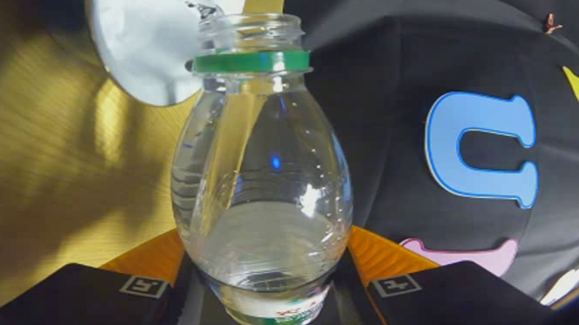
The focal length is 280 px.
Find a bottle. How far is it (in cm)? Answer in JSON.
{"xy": [260, 177], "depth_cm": 8.4}
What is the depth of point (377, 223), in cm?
51.3
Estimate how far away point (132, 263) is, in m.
0.097
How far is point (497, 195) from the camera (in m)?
0.442
